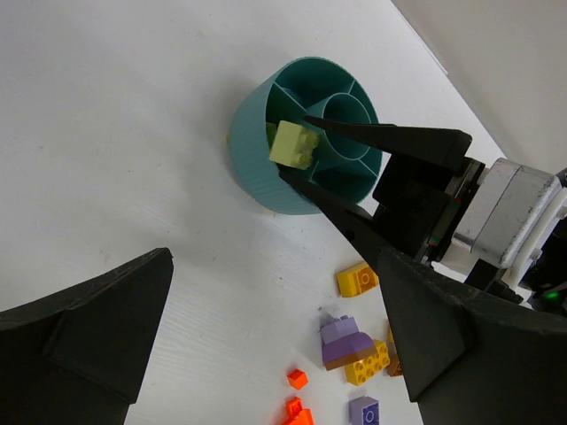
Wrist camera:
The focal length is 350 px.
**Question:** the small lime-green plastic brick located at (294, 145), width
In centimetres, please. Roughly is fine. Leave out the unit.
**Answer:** 3

